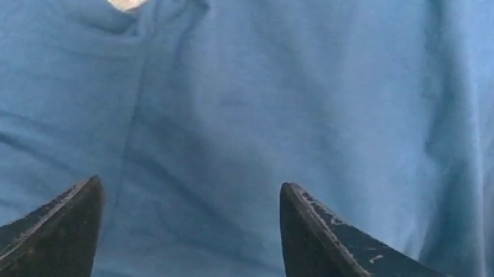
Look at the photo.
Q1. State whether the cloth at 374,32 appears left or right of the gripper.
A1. Right

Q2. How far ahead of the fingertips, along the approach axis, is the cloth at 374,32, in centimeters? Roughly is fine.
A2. 9 centimeters

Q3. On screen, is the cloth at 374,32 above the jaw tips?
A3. Yes

